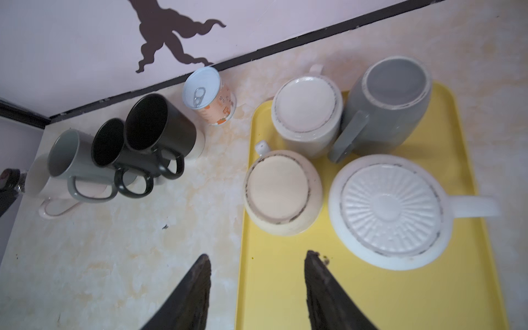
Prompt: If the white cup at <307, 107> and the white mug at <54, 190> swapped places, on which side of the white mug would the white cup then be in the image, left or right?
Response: Left

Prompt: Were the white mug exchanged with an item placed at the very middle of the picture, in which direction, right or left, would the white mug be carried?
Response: Right

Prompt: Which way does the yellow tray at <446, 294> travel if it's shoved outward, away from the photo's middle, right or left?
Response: Right

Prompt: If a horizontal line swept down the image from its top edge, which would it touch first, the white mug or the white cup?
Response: The white cup

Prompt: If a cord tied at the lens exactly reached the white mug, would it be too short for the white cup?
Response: No

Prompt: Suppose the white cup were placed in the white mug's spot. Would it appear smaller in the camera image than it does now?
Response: Yes

